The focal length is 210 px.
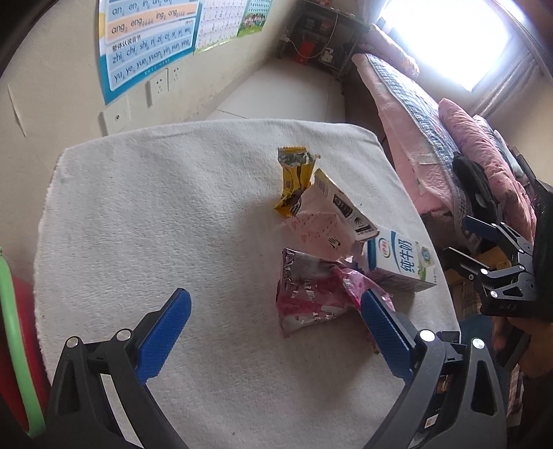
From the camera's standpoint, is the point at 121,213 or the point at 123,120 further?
the point at 123,120

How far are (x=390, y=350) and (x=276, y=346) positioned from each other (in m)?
0.112

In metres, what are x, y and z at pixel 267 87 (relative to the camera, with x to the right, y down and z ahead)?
(-0.063, -0.965, 1.175)

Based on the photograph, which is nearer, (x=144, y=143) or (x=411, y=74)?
(x=144, y=143)

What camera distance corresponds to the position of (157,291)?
5.93 inches

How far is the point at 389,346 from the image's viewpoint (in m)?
0.074

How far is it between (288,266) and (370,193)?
0.193 m

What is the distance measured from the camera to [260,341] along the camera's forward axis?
0.160 m

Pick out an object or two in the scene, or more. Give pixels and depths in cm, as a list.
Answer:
- white towel [145,214]: 17.4 cm
- torn pink foil wrapper [307,296]: 17.6 cm
- pale pink strawberry carton [321,221]: 17.9 cm
- yellow wrapper [294,180]: 20.4 cm

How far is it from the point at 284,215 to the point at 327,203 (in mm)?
53

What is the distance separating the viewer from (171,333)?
0.082 metres

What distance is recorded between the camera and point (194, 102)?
2.289 feet

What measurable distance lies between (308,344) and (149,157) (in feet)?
0.840

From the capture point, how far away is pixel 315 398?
14.7 cm

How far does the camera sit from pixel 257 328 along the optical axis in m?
0.164

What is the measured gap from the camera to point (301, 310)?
17.2 centimetres

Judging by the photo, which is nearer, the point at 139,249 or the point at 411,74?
the point at 139,249

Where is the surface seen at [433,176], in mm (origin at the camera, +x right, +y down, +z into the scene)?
(350, -126, 370)
